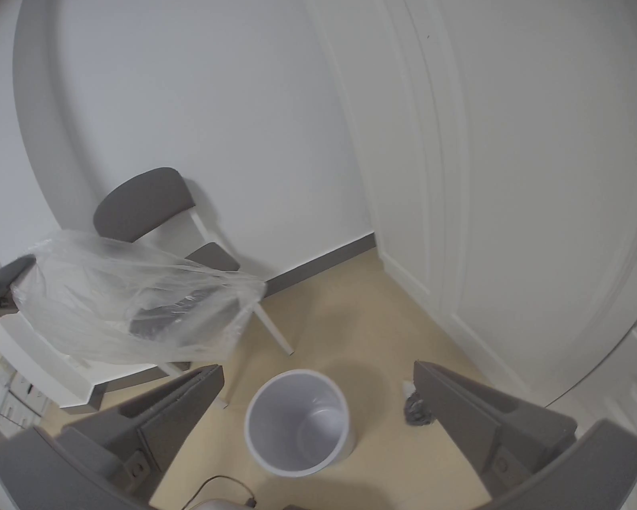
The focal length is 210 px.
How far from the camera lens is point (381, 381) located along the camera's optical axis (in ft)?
1.847

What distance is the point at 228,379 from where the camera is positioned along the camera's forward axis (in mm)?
716

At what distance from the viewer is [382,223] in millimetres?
751

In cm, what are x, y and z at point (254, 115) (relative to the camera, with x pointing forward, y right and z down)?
(70.7, -25.0, -55.4)

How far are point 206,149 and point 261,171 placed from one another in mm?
243

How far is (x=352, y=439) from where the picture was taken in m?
0.392

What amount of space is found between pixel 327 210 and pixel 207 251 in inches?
22.42

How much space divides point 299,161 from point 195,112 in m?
0.471

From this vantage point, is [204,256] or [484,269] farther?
[204,256]

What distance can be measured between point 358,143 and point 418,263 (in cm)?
43.2

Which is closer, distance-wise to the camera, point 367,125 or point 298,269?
point 367,125

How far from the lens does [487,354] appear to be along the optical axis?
0.399m

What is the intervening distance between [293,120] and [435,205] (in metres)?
0.657

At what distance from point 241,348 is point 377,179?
0.876 m

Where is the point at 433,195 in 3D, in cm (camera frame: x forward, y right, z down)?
(42.5, 26.0, -13.5)

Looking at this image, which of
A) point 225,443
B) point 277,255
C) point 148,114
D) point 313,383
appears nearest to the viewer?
point 313,383

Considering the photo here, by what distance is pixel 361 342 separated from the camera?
706 millimetres

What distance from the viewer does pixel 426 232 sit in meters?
0.508

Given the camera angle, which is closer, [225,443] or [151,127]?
[225,443]

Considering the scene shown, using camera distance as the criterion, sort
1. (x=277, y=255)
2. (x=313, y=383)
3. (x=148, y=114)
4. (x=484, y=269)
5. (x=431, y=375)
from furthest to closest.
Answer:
(x=277, y=255) > (x=148, y=114) > (x=313, y=383) > (x=484, y=269) > (x=431, y=375)

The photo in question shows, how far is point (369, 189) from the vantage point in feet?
2.385

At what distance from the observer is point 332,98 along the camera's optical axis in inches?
29.68

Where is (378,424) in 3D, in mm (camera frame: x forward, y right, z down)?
(458, 170, 466)
